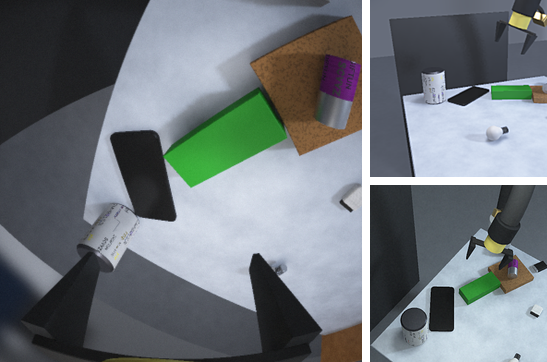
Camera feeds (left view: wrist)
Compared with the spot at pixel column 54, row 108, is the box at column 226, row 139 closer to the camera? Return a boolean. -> True
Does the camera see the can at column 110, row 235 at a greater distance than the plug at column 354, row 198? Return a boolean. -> True
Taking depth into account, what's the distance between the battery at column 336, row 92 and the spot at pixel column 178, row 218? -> Approx. 29.2 cm
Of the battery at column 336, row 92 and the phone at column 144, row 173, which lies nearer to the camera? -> The battery
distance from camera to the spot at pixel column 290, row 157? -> Approx. 23.6 cm
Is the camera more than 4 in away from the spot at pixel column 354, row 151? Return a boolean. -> True
